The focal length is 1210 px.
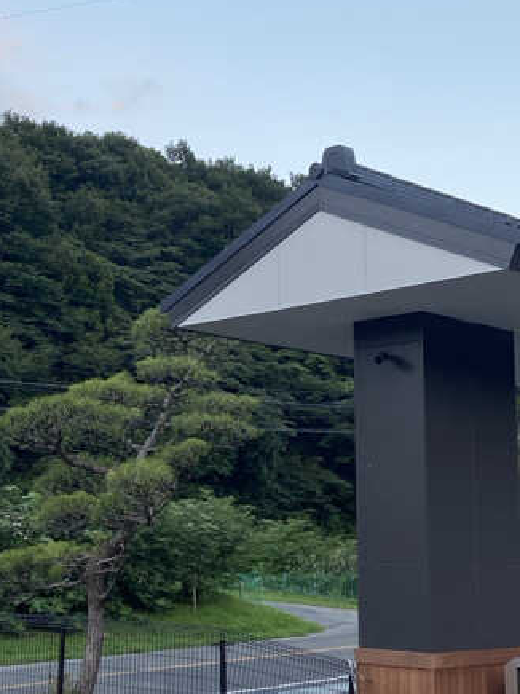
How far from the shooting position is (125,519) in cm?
1627

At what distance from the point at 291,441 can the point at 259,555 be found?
23.8m

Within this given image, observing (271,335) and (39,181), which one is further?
(39,181)

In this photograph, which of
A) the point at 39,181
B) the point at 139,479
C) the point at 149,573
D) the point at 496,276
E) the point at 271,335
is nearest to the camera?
the point at 496,276

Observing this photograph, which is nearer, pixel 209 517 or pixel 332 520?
pixel 209 517

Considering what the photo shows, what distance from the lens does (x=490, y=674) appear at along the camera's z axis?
36.3ft

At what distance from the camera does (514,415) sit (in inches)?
482

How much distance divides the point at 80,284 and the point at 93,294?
0.86 meters

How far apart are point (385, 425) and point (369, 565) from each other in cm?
128

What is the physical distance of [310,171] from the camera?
11.4 meters

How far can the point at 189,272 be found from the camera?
231 ft

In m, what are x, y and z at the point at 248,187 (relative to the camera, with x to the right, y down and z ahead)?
(-0.82, -10.09, 77.19)

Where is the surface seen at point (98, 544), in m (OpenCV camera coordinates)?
(-2.26, 2.76, 16.75)

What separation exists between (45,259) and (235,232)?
13.0 meters

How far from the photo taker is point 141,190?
240 ft

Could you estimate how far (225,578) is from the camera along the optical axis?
3655 cm

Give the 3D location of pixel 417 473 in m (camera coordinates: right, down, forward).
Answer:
(1.37, 1.11, 10.81)

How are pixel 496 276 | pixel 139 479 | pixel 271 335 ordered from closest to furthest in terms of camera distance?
pixel 496 276 < pixel 271 335 < pixel 139 479

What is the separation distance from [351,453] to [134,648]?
5003 centimetres

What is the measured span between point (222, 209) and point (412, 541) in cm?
6325

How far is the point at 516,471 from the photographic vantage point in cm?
1179

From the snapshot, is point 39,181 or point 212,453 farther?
point 39,181

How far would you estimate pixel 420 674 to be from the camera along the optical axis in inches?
413
